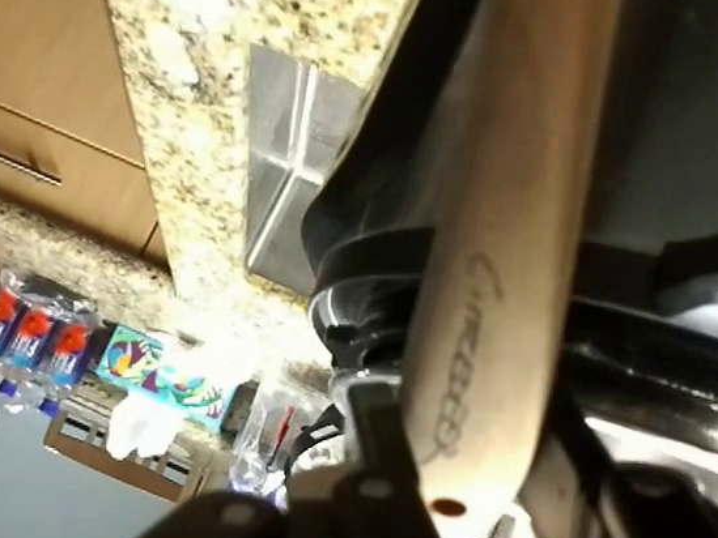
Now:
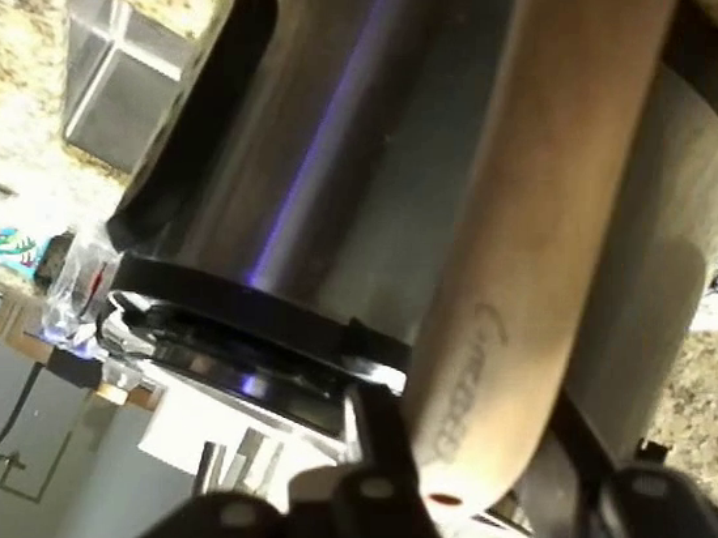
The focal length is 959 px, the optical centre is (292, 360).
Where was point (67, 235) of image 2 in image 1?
[251, 384]
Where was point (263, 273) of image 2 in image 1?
hidden
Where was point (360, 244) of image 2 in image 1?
[657, 156]
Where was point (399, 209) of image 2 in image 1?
[709, 104]
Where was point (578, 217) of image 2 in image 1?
moved
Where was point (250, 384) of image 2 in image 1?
hidden
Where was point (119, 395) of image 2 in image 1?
out of view
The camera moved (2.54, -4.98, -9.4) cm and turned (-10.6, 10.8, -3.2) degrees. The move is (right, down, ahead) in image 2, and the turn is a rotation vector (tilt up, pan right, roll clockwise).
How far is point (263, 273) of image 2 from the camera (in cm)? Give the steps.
In image 1: hidden, so can't triangulate
Estimated depth: about 33.2 cm
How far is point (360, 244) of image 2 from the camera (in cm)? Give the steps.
In image 1: (657, 156)
Lens distortion: small
Corrected for the turn = (657, 156) rotated by (10.6, -10.8, 3.2) degrees = (491, -7)
Disparity in y = -7 - 244 = -251 px
Pixels from centre = -7 - 360 = -367 px
Depth = (focal length * move down - pixels from centre * move ahead) / disparity = (959 * (-4.98) - (-367) * (-9.4)) / (-251) = (-4775.82 - 3449.8) / (-251) = -8225.62 / (-251) = 32.8 cm
